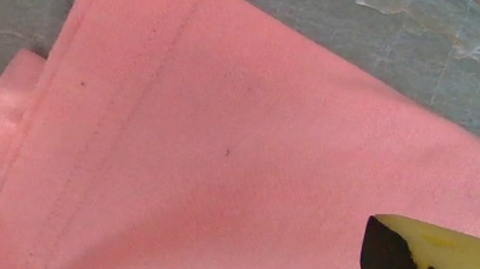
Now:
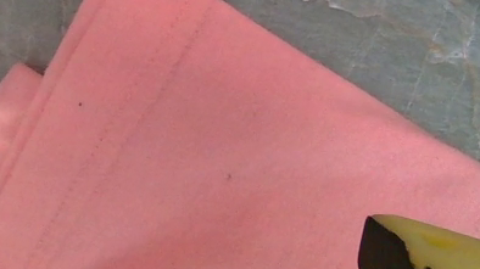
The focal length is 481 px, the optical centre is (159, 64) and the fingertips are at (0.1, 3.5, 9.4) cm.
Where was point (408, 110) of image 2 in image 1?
[432, 103]
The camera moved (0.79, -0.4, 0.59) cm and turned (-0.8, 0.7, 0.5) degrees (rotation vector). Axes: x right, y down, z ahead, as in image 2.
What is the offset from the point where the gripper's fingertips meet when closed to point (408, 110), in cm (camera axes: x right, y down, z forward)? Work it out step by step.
In image 1: (432, 103)
Lens distortion: small
Without the rotation = (432, 103) rotated by (0.8, -0.7, -0.5) degrees = (424, 94)
Parallax in x = 424 - 408 = 16 px
Pixels from centre = 424 - 159 = 265 px
Depth = (focal length * move right - pixels from centre * move ahead) / parallax = (481 * 0.79 - 265 * 0.59) / 16 = (379.99 - 156.35) / 16 = 223.64 / 16 = 14.0 cm
Right of the camera = (x - centre x) * depth / focal length = (408 - 159) * 14.0 / 481 = 7.2 cm
Down from the camera = (y - centre y) * depth / focal length = (110 - 64) * 14.0 / 481 = 1.3 cm
From the fingertips = (right, down, depth) - fingertips = (7.2, 1.3, 14.0) - (0.1, 3.5, 9.4) = (7.1, -2.2, 4.6) cm
Between the fingers? no
